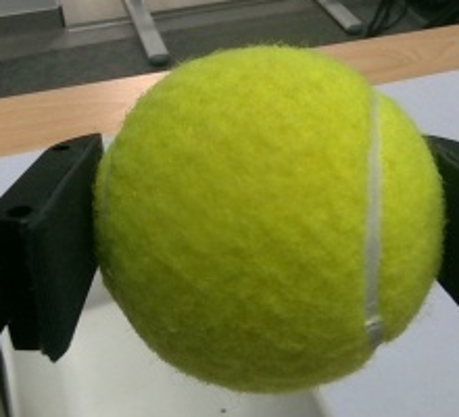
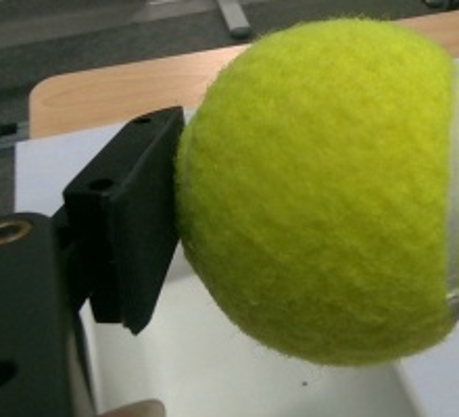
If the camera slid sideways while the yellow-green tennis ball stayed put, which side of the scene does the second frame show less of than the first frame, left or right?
Right
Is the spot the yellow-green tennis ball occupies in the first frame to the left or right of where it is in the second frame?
Left
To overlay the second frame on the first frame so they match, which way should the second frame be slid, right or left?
Left
